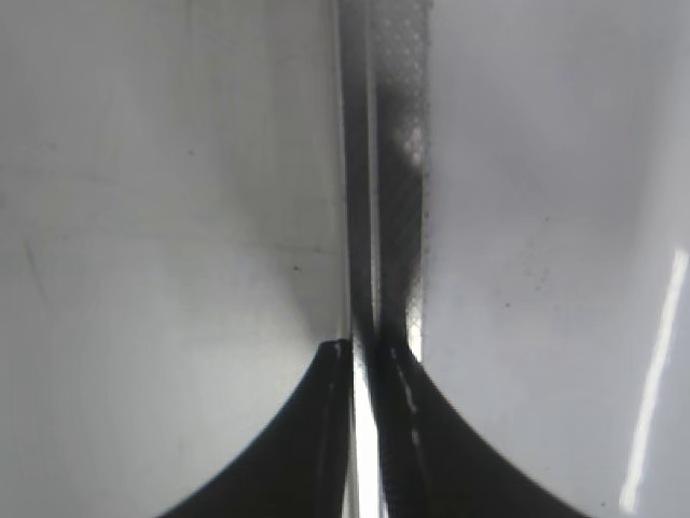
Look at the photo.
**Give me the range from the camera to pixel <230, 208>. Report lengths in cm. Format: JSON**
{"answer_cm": 13.1}

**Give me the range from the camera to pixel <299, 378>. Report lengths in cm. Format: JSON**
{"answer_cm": 14.8}

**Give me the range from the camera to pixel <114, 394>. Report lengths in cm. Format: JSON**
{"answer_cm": 14.9}

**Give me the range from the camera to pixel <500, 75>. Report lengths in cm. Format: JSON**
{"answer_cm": 12.1}

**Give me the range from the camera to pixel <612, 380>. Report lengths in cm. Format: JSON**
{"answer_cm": 15.6}

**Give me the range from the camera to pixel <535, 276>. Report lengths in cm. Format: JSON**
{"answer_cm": 14.2}

